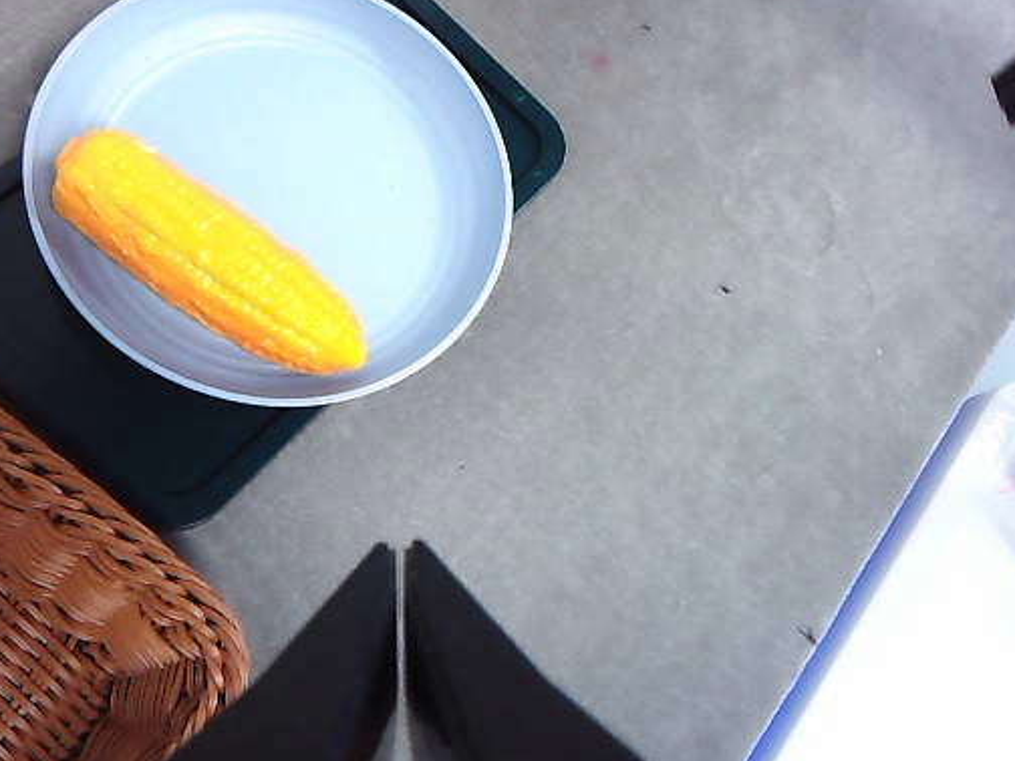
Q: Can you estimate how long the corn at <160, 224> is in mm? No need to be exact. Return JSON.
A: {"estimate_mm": 141}
